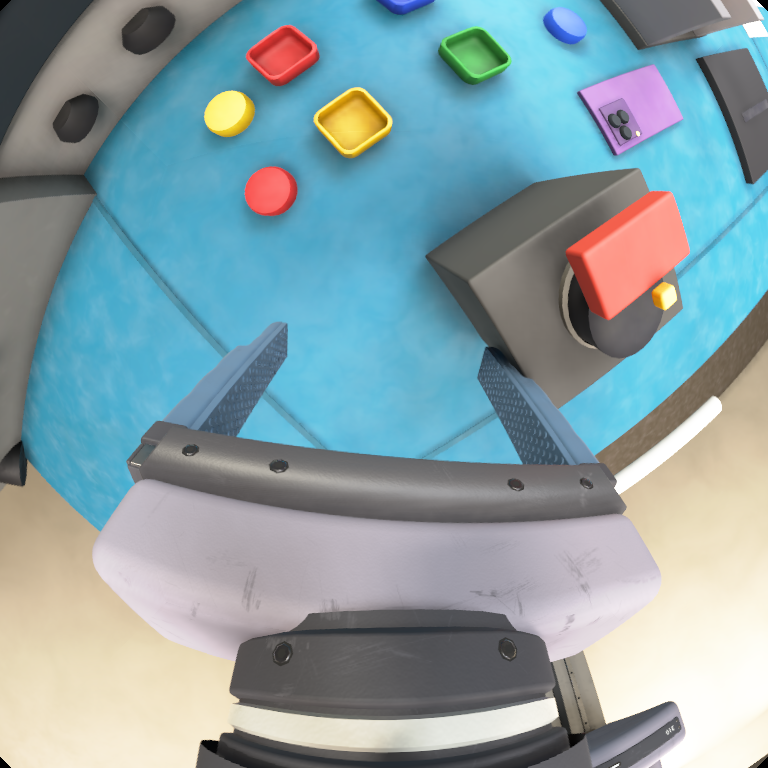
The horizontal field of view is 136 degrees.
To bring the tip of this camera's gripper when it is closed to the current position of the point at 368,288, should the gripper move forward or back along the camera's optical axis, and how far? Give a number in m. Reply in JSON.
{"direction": "forward", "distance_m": 0.073}

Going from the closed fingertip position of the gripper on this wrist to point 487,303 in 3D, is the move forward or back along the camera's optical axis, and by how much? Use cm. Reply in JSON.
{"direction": "back", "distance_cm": 5.9}

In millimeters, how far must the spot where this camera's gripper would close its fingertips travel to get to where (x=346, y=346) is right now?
105

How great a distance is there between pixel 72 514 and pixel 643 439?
2785 millimetres

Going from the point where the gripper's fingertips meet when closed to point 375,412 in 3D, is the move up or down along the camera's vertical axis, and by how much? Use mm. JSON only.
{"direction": "down", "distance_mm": 52}

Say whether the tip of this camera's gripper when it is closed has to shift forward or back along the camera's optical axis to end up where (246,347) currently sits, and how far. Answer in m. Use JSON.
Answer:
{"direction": "back", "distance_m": 0.052}

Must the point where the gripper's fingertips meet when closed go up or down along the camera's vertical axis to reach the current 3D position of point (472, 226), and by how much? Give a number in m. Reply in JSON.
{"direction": "up", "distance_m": 0.107}

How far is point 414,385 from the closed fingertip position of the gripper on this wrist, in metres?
0.125

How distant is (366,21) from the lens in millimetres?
155

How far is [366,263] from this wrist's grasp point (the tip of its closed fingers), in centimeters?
10.5

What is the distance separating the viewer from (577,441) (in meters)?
0.114

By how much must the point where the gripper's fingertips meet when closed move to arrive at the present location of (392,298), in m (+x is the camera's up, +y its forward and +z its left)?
(0.055, 0.077, -0.006)

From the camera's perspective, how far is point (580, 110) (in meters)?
0.191

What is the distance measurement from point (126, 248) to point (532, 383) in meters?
0.387

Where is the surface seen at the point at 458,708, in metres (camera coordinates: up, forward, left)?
(-0.041, 0.025, -0.009)

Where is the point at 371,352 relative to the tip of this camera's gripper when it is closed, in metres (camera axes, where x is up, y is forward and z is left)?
(0.008, 0.101, 0.013)

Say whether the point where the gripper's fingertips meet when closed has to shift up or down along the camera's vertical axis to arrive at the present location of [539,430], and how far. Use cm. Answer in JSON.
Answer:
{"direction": "down", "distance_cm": 4.2}

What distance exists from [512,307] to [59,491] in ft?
2.889

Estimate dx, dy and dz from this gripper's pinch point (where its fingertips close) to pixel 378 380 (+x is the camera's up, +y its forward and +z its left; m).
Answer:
(-0.018, 0.115, 0.007)

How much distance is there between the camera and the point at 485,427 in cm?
35.4
